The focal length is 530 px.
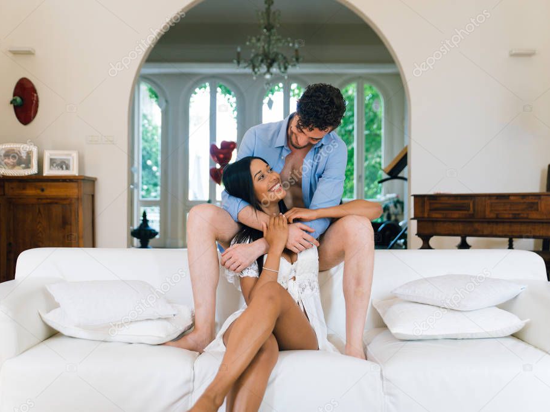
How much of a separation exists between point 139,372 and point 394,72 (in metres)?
8.00

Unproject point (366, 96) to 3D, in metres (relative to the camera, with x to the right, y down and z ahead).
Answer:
(1.53, -1.83, 8.85)

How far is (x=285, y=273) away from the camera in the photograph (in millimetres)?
1883

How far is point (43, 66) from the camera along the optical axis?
4436 mm

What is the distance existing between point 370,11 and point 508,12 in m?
1.13

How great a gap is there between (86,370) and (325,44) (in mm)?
7443

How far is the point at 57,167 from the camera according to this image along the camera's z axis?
433 centimetres

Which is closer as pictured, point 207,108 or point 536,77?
point 536,77

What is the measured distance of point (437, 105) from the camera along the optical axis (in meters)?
4.47

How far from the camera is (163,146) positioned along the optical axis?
882cm

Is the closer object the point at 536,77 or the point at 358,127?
the point at 536,77

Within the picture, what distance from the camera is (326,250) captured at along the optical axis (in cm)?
196

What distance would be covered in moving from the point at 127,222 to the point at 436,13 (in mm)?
3139

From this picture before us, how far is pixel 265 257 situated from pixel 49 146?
3.25m

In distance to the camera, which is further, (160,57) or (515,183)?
(160,57)

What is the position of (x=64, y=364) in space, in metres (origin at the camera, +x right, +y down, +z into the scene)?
(-0.61, 0.45, 1.51)

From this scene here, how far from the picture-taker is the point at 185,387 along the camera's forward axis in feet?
4.99

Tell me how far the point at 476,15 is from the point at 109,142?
325 centimetres

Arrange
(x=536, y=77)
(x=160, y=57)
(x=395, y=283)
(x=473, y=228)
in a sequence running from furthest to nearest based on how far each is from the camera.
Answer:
(x=160, y=57)
(x=536, y=77)
(x=473, y=228)
(x=395, y=283)

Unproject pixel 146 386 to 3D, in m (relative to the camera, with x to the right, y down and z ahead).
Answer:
(-0.36, 0.51, 1.49)

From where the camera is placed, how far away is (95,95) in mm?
4447

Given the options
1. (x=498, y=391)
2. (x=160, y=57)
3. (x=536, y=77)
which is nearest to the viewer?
(x=498, y=391)

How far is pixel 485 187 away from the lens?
14.6 feet
